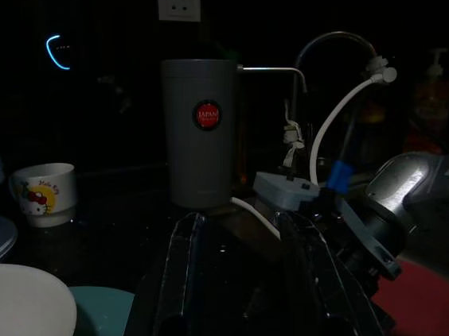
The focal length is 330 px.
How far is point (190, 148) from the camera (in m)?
0.528
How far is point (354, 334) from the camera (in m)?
0.062
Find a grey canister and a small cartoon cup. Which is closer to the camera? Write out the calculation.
Grey canister: at (198, 141), depth: about 52.4 cm
Small cartoon cup: at (42, 195), depth: about 46.8 cm
Compare the depths: 46.8 < 52.4
Closer to the camera: small cartoon cup
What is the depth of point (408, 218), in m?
0.257
